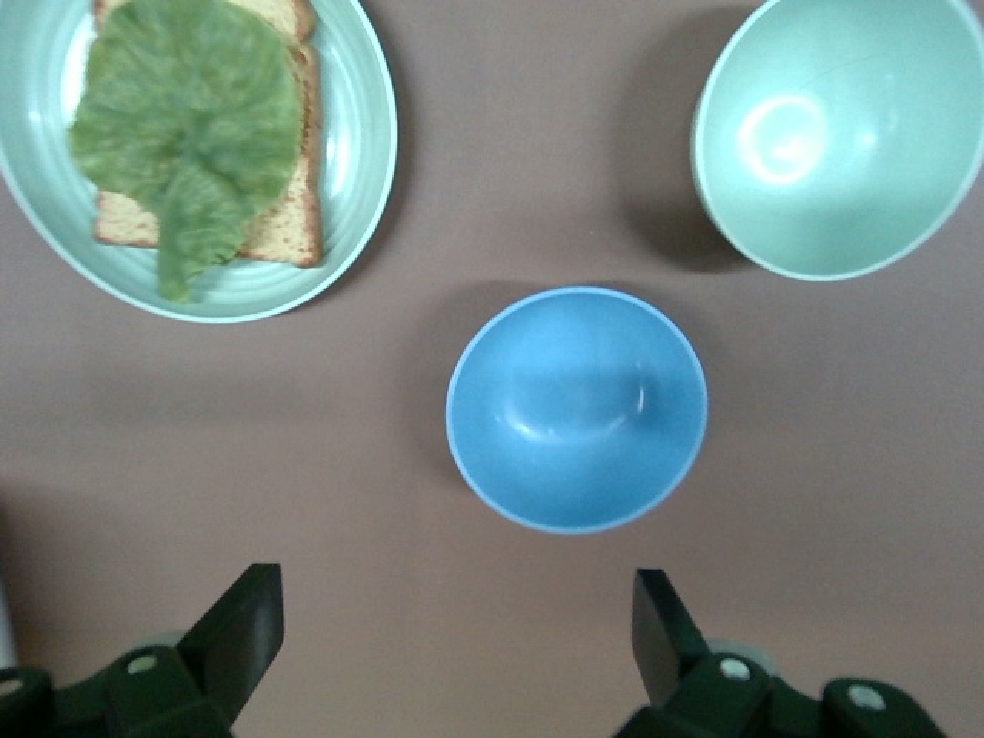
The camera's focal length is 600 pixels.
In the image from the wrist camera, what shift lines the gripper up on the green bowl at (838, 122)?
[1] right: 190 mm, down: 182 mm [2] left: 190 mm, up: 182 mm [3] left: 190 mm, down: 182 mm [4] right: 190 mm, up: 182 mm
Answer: [4] right: 190 mm, up: 182 mm
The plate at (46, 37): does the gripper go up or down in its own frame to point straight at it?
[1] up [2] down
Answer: [1] up
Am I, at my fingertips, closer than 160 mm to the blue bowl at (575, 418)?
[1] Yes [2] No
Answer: [2] No
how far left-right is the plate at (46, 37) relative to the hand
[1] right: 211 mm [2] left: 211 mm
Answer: [2] left: 211 mm
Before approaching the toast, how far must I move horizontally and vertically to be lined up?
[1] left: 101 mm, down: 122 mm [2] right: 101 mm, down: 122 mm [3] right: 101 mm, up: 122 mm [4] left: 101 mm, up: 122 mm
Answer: [4] left: 101 mm, up: 122 mm
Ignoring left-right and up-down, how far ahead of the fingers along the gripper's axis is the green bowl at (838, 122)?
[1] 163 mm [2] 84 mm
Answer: [1] 163 mm
